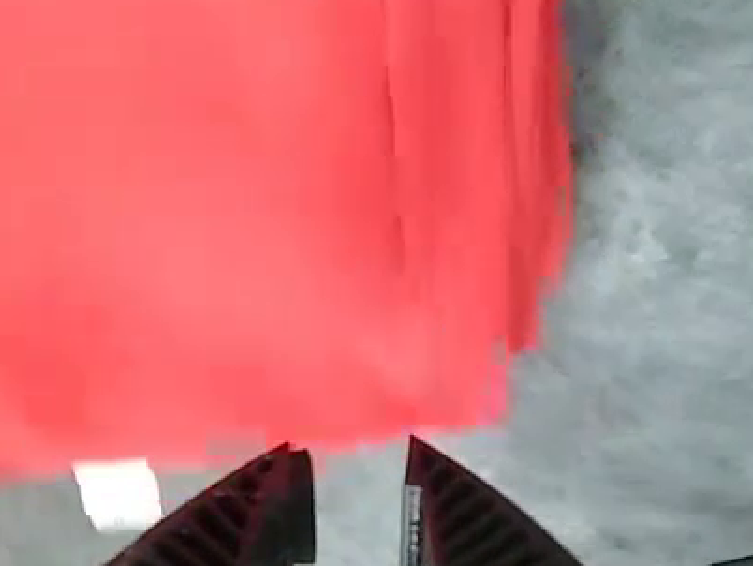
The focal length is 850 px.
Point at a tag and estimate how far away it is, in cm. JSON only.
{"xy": [120, 491], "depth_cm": 20.1}
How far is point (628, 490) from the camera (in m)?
0.20
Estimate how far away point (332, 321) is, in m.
0.18
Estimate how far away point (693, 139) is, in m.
0.15
